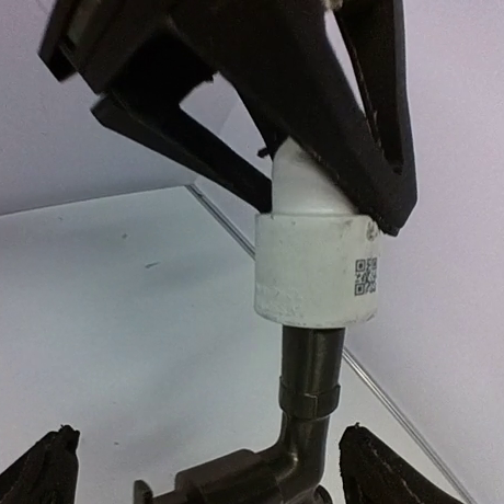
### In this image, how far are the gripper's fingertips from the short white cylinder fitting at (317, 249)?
60mm

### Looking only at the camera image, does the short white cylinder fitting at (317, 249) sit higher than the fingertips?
yes

